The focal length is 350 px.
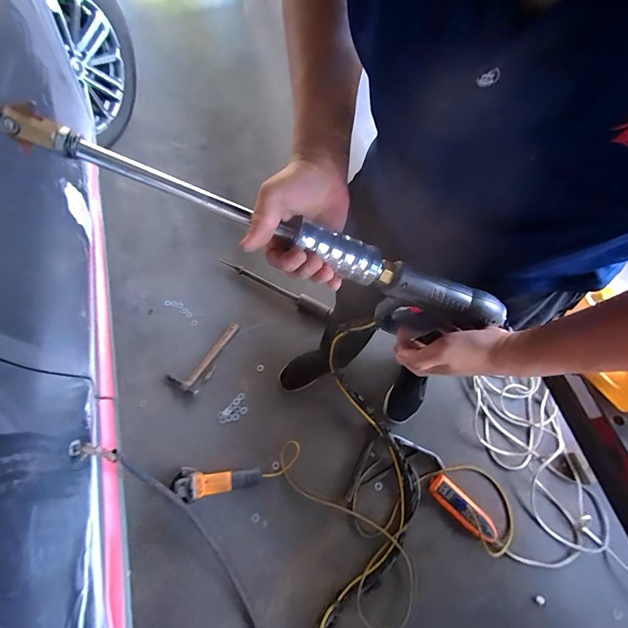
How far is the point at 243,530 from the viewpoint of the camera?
1048mm

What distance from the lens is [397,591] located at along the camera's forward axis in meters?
1.01

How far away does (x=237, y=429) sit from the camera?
3.857 feet

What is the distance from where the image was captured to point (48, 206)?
0.77m

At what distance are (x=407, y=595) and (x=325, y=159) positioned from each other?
120.5 cm

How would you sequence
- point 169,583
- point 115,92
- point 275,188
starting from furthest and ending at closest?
point 115,92 → point 169,583 → point 275,188

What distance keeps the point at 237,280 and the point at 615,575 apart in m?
1.52

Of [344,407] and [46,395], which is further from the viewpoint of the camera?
[344,407]

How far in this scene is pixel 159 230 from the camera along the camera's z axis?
1403 mm

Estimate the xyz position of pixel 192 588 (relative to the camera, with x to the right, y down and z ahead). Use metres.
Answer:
(-0.364, 0.812, 1.001)

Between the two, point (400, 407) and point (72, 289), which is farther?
point (400, 407)

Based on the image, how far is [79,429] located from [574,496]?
1.38 metres

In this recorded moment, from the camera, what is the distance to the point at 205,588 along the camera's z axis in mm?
1010

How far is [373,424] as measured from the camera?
1142 millimetres

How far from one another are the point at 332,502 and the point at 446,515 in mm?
351

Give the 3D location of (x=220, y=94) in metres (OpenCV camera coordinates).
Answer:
(-0.565, -1.301, 2.048)

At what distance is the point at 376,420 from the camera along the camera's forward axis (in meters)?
1.17

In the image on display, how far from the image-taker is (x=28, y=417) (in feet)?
1.71

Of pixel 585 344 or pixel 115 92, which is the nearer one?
pixel 585 344

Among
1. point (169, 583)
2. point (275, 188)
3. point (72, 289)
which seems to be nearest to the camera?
point (275, 188)

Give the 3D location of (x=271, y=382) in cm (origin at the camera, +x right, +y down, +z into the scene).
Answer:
(-15.6, 24.3, 121.6)

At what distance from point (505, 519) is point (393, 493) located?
34.6 cm

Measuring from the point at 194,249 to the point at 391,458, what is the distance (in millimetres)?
1101
